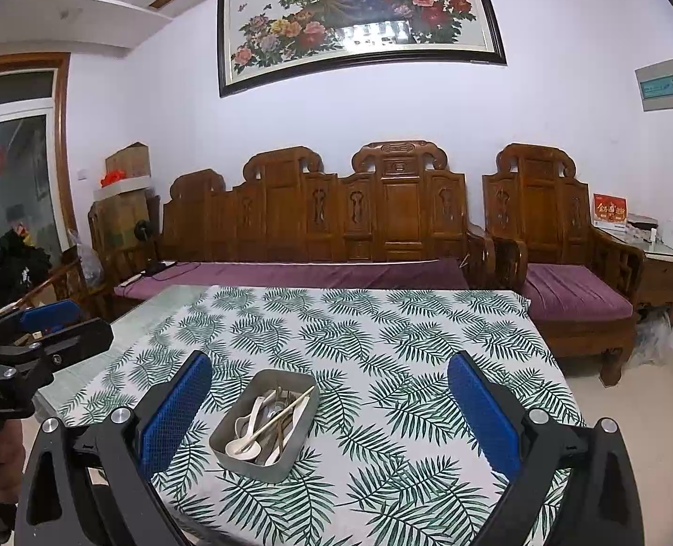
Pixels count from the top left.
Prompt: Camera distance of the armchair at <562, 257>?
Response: 1.256 m

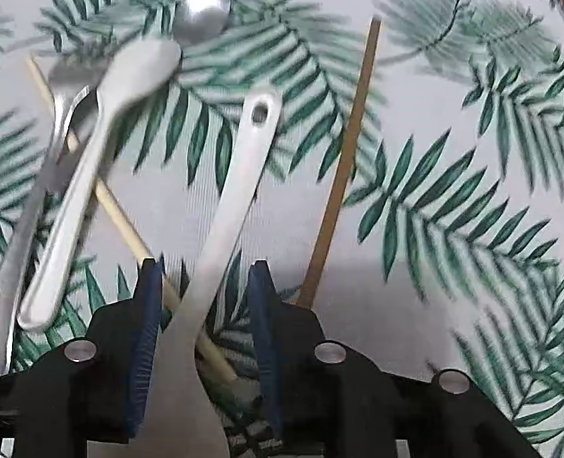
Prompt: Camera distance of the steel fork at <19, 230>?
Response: 0.139 m

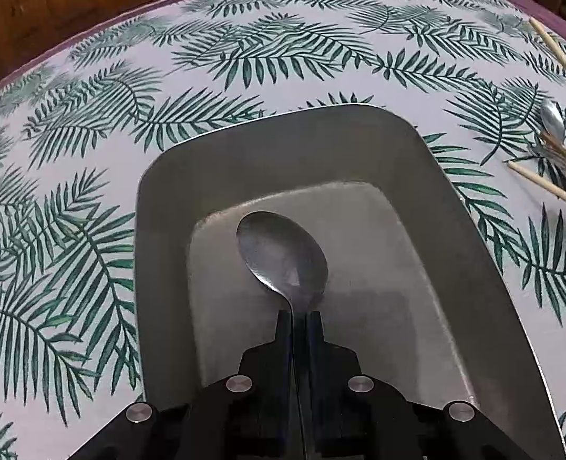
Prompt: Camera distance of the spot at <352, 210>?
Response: 0.171 m

